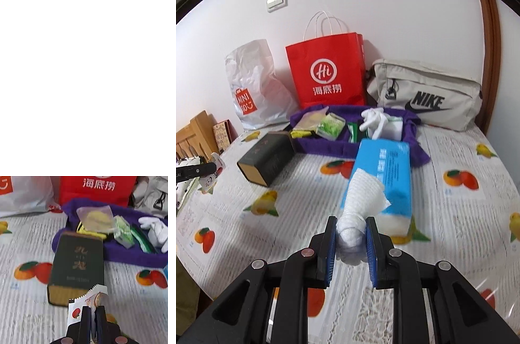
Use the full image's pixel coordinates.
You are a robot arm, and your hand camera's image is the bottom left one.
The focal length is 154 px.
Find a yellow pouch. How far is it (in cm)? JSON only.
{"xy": [95, 219], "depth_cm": 36.0}
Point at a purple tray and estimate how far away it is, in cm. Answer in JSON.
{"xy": [132, 253], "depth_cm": 31.8}
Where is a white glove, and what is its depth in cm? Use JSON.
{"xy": [161, 234], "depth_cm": 35.9}
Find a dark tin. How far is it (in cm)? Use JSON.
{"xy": [77, 268], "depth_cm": 22.2}
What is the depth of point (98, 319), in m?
0.10
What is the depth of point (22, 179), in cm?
27.8
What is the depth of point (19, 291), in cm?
24.5
